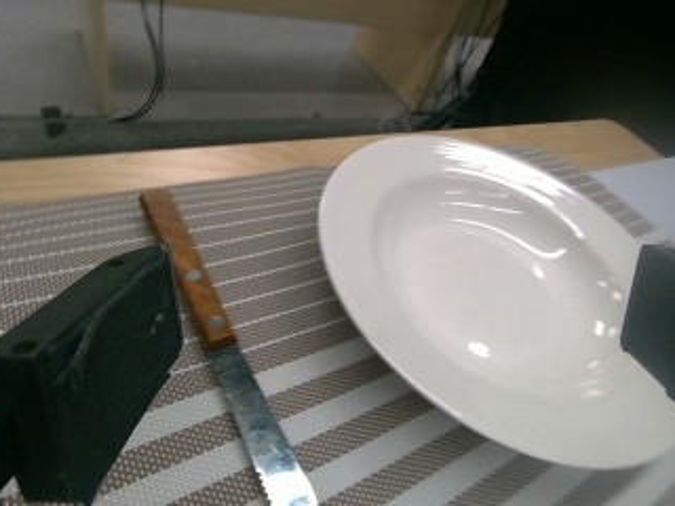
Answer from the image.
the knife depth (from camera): 0.19 m
